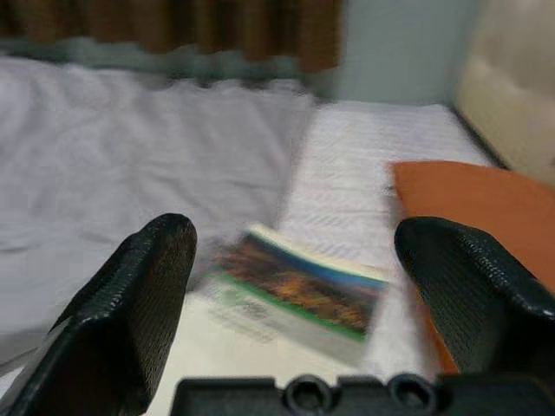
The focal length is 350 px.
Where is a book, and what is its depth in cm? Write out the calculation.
Pixel: (316, 299)
Edges: (216, 265), (371, 323)
Size in pixels = √((371 - 216)² + (323 - 265)²) = 165 px
Actual size ≈ 19.8 cm
Depth = focal length · actual size / size in pixels = 350 · 19.8 / 165 = 42.0 cm
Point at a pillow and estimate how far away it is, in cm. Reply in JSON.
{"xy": [498, 201], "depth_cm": 43.3}
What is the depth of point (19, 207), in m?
0.532
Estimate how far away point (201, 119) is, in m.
0.814
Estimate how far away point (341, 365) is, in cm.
35.8
